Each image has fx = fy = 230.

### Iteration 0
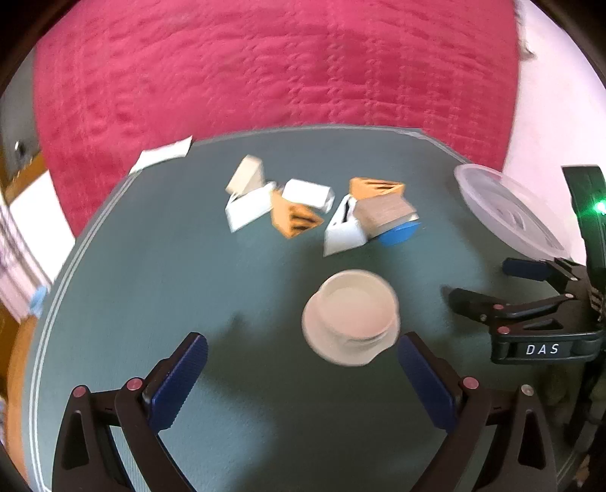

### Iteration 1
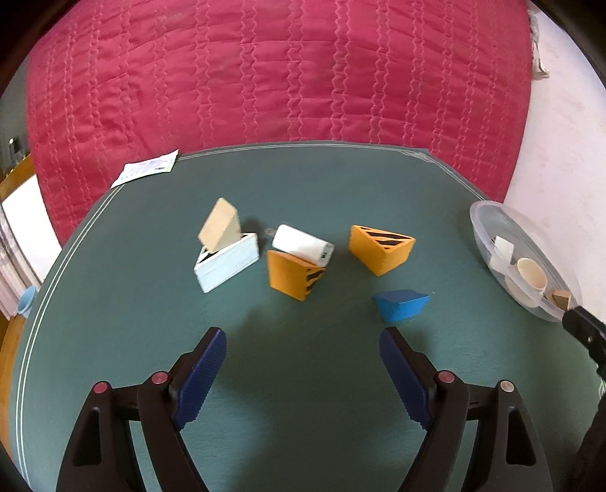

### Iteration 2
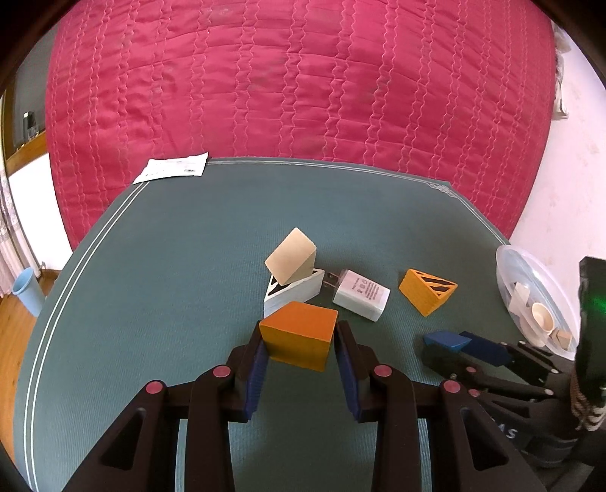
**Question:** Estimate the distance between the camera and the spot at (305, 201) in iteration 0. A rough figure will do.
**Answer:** 22 centimetres.


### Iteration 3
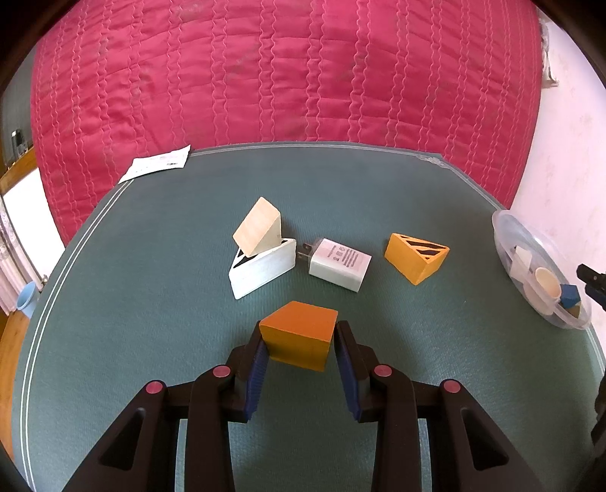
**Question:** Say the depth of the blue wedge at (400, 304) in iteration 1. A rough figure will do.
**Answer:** 15 centimetres.

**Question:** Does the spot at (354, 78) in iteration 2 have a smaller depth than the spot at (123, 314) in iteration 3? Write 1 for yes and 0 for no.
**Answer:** 0

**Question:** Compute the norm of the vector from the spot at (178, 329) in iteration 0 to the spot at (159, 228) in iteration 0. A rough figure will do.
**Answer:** 15 centimetres.

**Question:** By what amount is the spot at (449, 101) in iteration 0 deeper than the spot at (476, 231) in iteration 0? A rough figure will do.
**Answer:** 26 centimetres.

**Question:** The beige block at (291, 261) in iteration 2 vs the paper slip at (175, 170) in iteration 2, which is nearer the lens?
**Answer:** The beige block.

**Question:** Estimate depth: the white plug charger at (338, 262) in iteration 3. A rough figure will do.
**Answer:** 17 centimetres.

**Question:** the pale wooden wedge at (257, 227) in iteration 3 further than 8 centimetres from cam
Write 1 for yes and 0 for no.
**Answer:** 1

